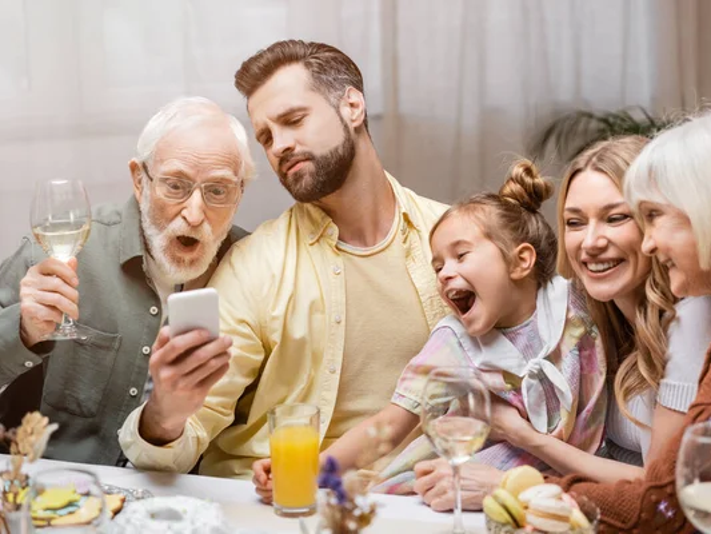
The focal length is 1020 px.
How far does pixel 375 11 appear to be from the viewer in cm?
329

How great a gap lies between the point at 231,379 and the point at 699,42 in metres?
2.29

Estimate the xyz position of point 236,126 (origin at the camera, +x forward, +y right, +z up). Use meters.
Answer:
(2.50, -0.29, 0.34)

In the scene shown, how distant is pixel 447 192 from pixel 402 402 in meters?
1.37

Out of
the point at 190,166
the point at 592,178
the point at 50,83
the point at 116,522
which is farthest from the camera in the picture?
the point at 50,83

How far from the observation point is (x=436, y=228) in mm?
2281

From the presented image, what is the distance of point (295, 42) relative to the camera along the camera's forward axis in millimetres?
2610

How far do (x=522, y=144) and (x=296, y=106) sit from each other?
1.22 m

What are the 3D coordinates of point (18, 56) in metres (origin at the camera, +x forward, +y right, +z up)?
(3.13, -1.03, 0.64)

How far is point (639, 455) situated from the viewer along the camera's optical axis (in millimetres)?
2109

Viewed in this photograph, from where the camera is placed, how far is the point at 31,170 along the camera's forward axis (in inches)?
125

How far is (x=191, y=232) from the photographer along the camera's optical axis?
2380 millimetres

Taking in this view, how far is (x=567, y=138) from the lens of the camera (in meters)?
3.48

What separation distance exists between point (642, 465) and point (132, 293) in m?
1.22

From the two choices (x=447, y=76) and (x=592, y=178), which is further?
(x=447, y=76)

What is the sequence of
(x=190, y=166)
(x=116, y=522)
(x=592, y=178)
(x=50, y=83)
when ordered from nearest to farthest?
(x=116, y=522) < (x=592, y=178) < (x=190, y=166) < (x=50, y=83)

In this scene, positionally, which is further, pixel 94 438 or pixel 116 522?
pixel 94 438

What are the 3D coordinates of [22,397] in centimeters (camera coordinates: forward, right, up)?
(253, -83, -32)

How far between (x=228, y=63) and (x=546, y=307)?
1.47 meters

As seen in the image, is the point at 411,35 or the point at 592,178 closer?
the point at 592,178

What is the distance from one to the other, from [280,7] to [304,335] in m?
1.28

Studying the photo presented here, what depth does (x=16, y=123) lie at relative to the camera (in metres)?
3.17

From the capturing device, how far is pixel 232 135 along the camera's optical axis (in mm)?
2466
